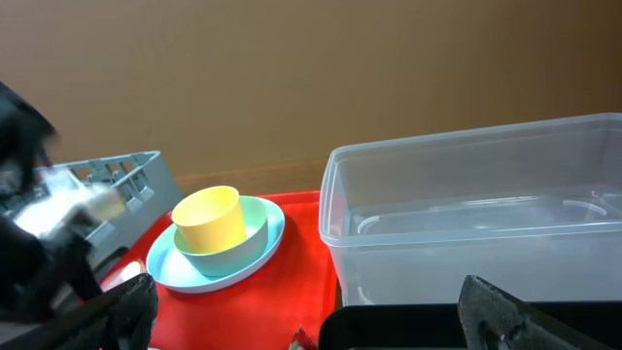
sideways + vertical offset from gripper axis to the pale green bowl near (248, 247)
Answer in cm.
6.8 cm left / 14.9 cm down
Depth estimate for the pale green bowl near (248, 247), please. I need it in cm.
35.0 cm
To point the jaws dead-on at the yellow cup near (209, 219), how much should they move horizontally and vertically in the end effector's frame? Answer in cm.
10.9 cm left / 11.7 cm down
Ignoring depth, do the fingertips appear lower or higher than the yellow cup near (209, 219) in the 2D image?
lower
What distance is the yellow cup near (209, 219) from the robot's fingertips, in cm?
27.2 cm
